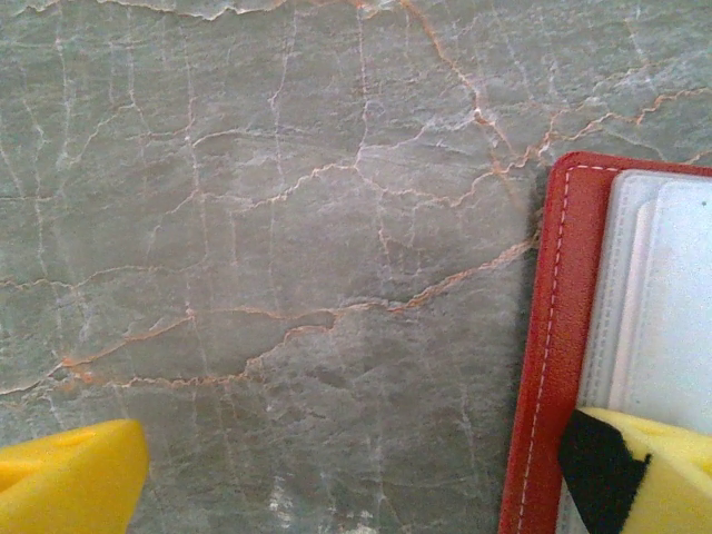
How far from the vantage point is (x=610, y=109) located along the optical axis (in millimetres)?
100

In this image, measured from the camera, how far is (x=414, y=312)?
104 mm

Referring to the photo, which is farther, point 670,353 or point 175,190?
point 175,190

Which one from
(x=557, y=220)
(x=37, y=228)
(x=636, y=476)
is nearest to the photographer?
(x=636, y=476)

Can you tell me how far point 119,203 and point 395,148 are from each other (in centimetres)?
7.3

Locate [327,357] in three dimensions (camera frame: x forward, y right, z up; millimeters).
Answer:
(106, -6, -22)

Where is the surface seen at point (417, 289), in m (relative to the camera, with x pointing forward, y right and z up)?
(0.104, 0.016, -0.005)

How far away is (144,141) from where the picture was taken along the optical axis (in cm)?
11.4

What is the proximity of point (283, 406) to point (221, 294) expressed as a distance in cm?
3.2

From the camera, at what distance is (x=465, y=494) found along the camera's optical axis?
10.1 centimetres

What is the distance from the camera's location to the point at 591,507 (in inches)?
3.43

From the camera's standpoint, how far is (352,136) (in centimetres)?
10.7

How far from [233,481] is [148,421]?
0.027m

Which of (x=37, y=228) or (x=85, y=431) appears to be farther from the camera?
(x=37, y=228)

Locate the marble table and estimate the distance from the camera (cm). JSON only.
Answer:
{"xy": [278, 223], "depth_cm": 10.9}

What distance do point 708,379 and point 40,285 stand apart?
0.158 meters

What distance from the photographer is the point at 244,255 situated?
109mm

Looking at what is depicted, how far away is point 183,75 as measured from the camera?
113 millimetres
